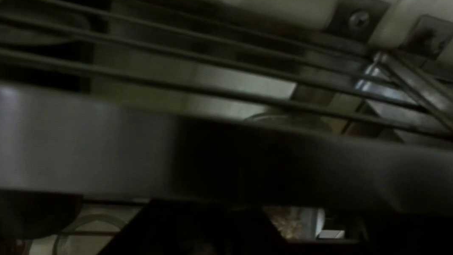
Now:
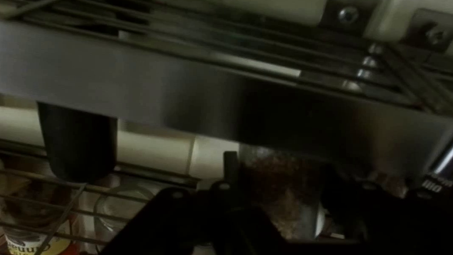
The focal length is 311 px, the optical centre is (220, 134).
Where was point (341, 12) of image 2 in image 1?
[352, 17]
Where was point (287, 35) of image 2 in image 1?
[293, 42]
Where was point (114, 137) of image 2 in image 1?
hidden
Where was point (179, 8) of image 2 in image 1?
[165, 6]
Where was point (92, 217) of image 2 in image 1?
out of view
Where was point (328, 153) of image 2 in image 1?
moved
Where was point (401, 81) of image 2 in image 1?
[428, 102]
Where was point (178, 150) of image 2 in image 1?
hidden
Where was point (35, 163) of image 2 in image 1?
out of view
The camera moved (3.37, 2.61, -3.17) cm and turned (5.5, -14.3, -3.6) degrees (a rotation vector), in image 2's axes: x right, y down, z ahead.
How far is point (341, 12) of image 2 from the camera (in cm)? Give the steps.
In image 1: (352, 17)
Lens distortion: small
Corrected for the turn = (352, 17) rotated by (-5.5, 14.3, 3.6) degrees = (458, 47)
Parallax in x = 458 − 341 = 117 px
Pixels from centre = 458 − 220 = 238 px
Depth = (focal length × move right − pixels from centre × move ahead) ÷ parallax = (311 × 3.37 − 238 × (-3.17)) ÷ 117 = (1048.07 − (-754.46)) ÷ 117 = 1802.53 ÷ 117 = 15.4 cm
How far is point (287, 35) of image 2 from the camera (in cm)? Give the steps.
In image 1: (293, 42)
Lens distortion: small
Corrected for the turn = (293, 42) rotated by (-5.5, 14.3, 3.6) degrees = (384, 74)
Parallax in x = 384 − 287 = 97 px
Pixels from centre = 384 − 220 = 164 px
Depth = (focal length × move right − pixels from centre × move ahead) ÷ parallax = (311 × 3.37 − 164 × (-3.17)) ÷ 97 = (1048.07 − (-519.88)) ÷ 97 = 1567.95 ÷ 97 = 16.2 cm
